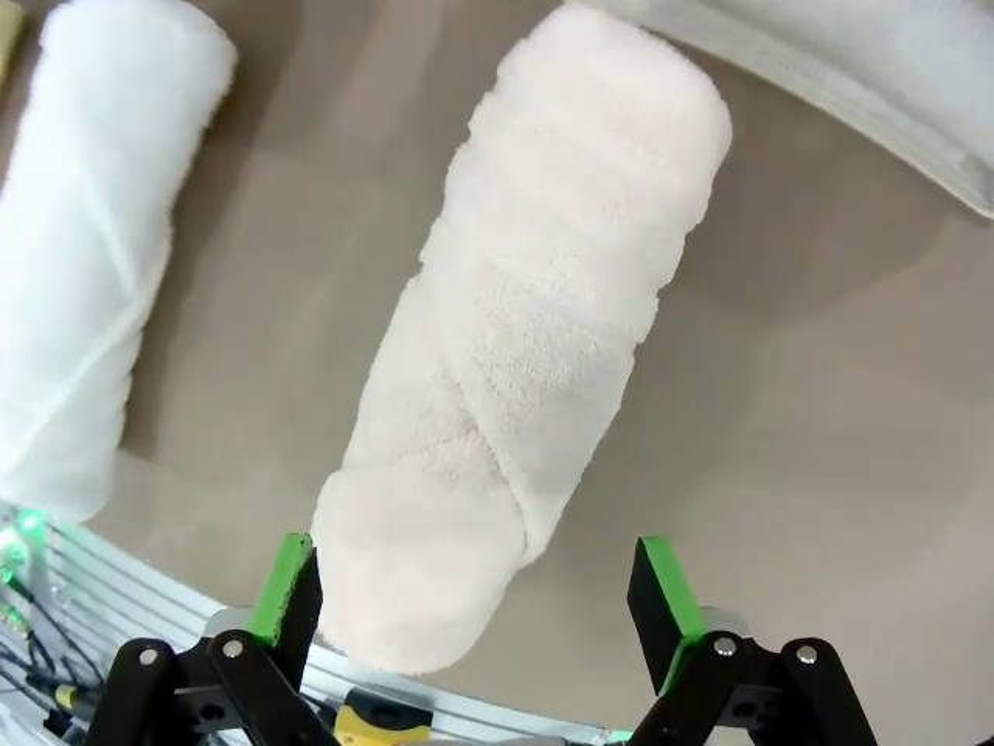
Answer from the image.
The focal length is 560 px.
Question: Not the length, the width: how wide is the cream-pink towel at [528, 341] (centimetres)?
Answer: 7.1 cm.

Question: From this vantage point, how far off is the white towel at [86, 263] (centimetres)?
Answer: 15.6 cm.

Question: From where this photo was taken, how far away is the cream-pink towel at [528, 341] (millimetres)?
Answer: 141 mm.

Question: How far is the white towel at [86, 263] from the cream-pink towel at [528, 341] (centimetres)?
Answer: 15.6 cm.

